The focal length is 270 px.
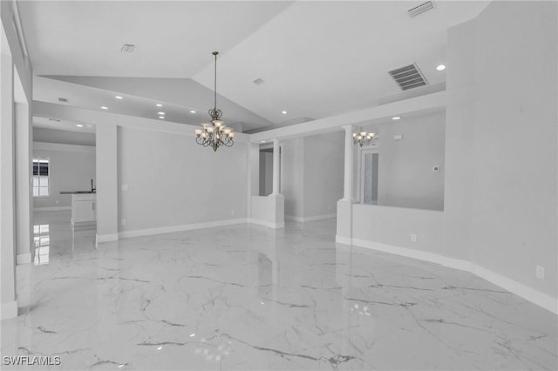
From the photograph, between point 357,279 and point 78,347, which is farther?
point 357,279

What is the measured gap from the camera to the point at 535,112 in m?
2.89

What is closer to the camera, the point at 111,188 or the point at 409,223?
the point at 409,223

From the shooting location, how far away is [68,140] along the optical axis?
34.9 ft

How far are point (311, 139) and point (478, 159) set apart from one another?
16.9 ft

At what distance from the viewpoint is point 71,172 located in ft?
35.9

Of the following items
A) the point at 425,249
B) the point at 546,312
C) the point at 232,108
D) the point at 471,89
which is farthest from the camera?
the point at 232,108

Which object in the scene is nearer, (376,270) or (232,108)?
(376,270)

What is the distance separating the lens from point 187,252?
4.71 metres

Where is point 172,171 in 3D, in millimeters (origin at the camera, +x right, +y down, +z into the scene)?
(-2591, -349, 6547)

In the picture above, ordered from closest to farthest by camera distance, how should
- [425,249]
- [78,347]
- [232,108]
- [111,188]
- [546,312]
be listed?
1. [78,347]
2. [546,312]
3. [425,249]
4. [111,188]
5. [232,108]

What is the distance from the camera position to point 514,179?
3141mm

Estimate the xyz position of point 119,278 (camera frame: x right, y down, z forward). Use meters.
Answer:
(-2.08, 1.20, 3.50)

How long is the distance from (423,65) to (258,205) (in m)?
5.19

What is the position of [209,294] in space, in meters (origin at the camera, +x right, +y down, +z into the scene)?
(-0.77, 1.22, 3.00)

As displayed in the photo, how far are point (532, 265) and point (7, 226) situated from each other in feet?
17.4

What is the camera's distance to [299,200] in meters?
8.34

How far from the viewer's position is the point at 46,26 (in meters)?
3.47

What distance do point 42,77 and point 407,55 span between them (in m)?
6.62

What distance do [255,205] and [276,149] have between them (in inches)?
72.1

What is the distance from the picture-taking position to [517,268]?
3098 millimetres

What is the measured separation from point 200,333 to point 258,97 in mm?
5997

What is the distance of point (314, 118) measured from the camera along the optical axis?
25.9ft
